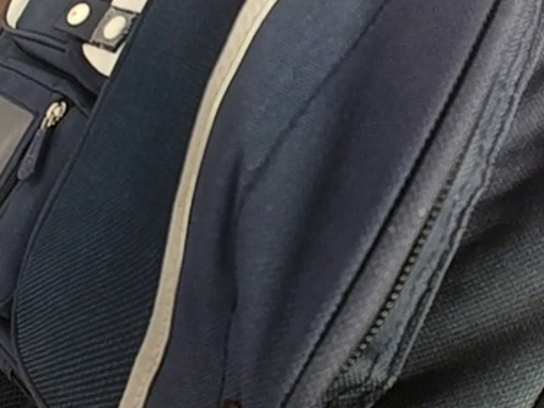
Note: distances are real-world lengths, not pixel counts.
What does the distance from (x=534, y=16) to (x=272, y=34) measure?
0.060 m

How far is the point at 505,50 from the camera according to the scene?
0.086 m

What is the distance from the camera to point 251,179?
0.097m

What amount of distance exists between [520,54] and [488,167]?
0.085 ft

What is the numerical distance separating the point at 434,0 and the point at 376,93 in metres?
0.024

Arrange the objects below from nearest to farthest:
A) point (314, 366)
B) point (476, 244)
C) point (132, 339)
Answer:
1. point (314, 366)
2. point (476, 244)
3. point (132, 339)

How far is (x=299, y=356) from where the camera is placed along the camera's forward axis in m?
0.073

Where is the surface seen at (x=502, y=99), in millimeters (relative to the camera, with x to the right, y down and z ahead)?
(49, -22, 94)

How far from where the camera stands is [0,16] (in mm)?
364

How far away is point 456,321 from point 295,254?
1.40 inches

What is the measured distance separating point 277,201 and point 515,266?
0.049 metres

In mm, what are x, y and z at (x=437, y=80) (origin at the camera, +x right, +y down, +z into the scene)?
(30, -22, 82)

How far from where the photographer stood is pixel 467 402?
81 millimetres

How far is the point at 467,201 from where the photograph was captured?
0.308 feet

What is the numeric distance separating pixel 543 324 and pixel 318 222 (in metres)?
0.048

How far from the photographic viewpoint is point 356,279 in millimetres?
75

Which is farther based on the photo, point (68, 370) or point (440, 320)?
point (68, 370)

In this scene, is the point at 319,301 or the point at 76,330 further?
the point at 76,330

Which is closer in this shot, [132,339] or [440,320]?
[440,320]

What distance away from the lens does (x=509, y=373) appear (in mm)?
81

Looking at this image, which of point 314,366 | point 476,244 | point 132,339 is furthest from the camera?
point 132,339

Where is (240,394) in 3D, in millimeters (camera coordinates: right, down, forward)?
(-5, 33, 80)

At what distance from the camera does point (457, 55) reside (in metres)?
0.082
